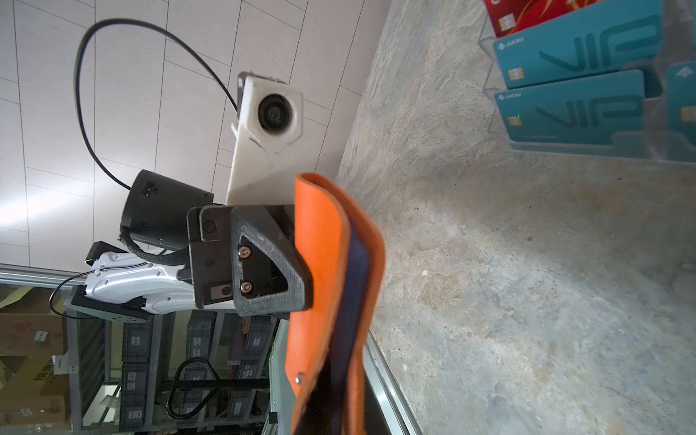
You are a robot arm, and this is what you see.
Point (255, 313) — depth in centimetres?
14.2 cm
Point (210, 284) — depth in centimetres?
16.8 cm
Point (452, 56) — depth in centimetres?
32.7 cm
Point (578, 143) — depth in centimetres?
17.3 cm
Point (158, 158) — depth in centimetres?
60.1 cm
